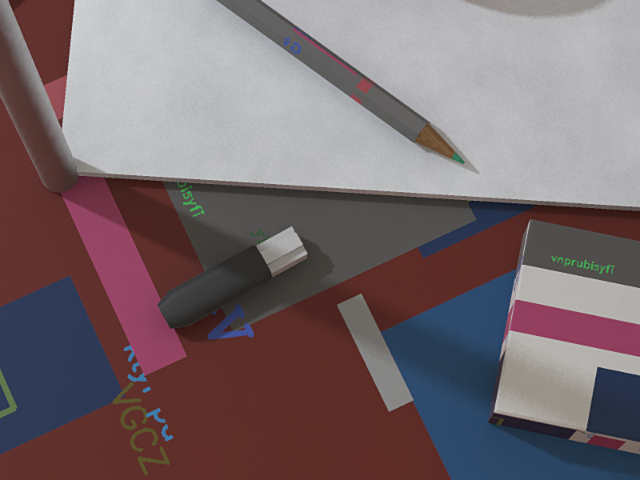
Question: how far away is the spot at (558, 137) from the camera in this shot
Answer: 70.9 centimetres, roughly.

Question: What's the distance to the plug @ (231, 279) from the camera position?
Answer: It's about 69.0 centimetres away.

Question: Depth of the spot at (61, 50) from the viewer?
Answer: Estimated at 72.3 centimetres.

